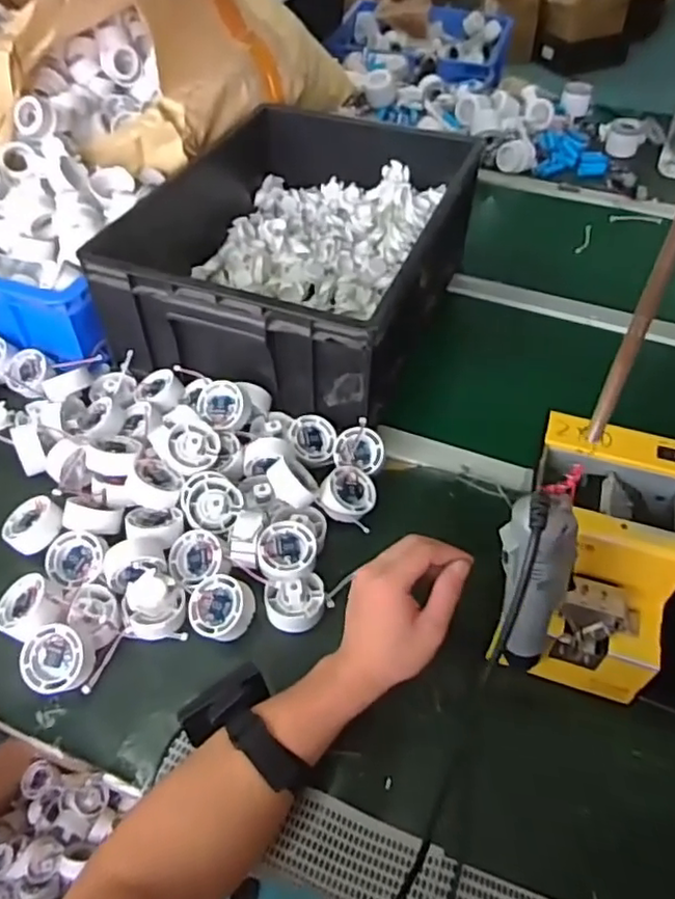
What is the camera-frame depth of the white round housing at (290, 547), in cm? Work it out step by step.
Edges: (256, 551), (317, 551)
Actual size across the view ~ 5.7 cm
Size in pixels = 317 - 256 = 61 px
Focal length ~ 660 px
Distance from the camera = focal length * actual size / size in pixels = 660 * 5.7 / 61 = 61.7 cm
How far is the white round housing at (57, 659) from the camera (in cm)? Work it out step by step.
Edges: (18, 659), (96, 659)
Actual size across the view ~ 6.6 cm
Size in pixels = 96 - 18 = 78 px
Distance from the camera = focal length * actual size / size in pixels = 660 * 6.6 / 78 = 55.8 cm
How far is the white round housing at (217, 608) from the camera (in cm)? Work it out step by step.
Edges: (222, 573), (222, 642)
Actual size across the view ~ 6.2 cm
Size in pixels = 642 - 573 = 69 px
Distance from the camera = focal length * actual size / size in pixels = 660 * 6.2 / 69 = 59.3 cm
